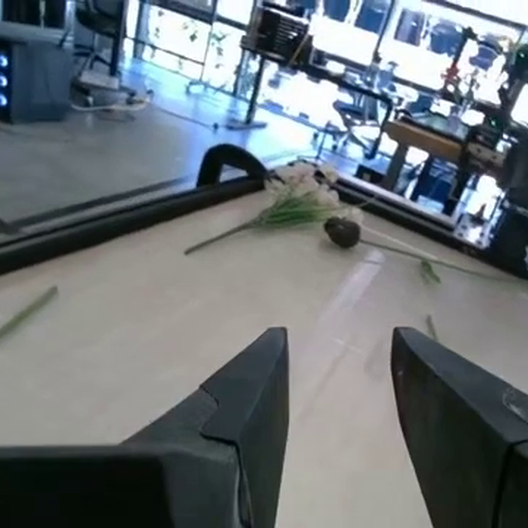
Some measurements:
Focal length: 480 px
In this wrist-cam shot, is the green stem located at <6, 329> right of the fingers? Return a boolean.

False

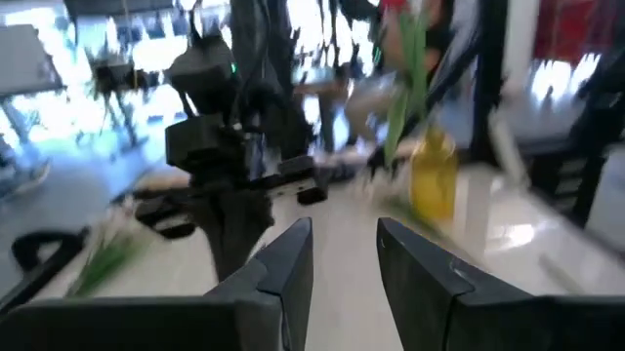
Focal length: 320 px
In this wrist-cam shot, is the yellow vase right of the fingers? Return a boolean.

True

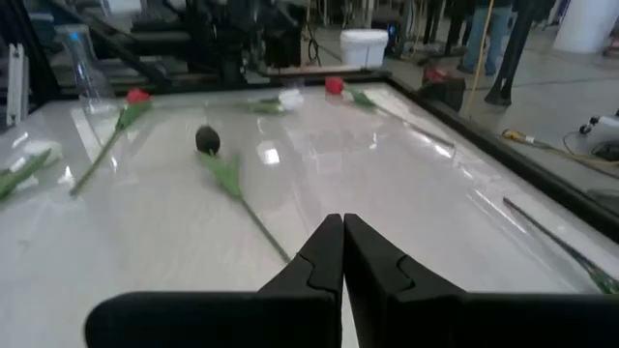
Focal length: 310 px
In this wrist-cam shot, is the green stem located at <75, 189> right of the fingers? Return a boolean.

False

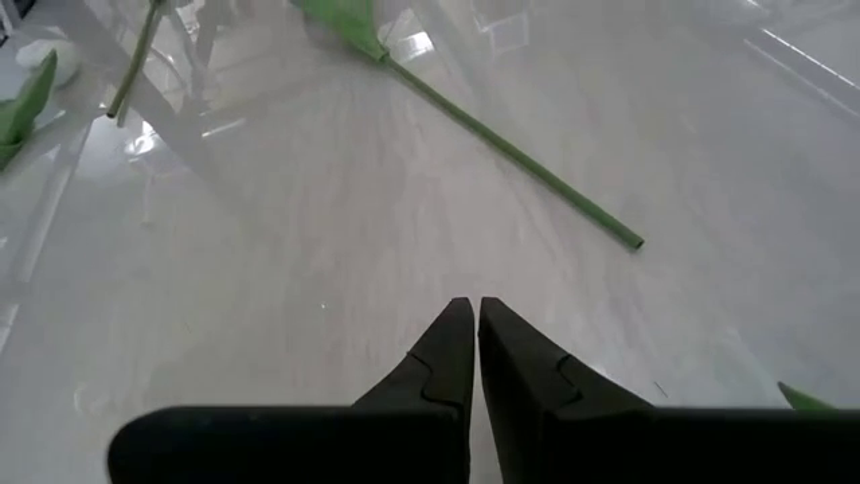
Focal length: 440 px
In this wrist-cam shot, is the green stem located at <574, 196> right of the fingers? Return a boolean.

True

